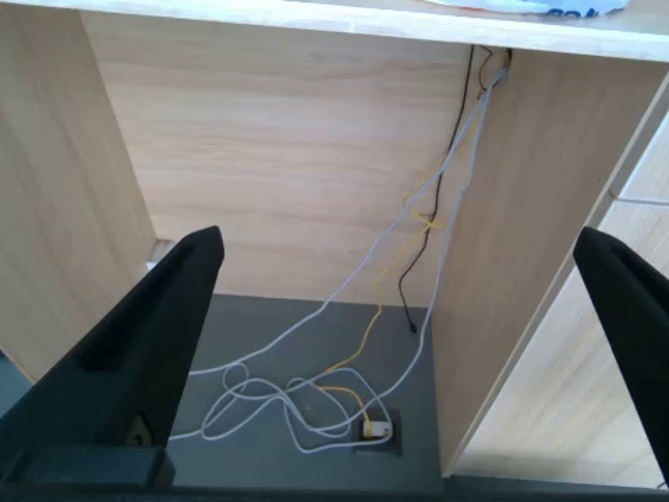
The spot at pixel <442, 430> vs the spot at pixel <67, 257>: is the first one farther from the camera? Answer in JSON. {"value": true}
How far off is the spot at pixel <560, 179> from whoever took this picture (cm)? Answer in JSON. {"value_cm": 48.6}
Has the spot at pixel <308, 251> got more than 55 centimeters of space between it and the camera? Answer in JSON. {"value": true}
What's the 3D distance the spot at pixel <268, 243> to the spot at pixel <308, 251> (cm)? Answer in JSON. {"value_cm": 9.3}
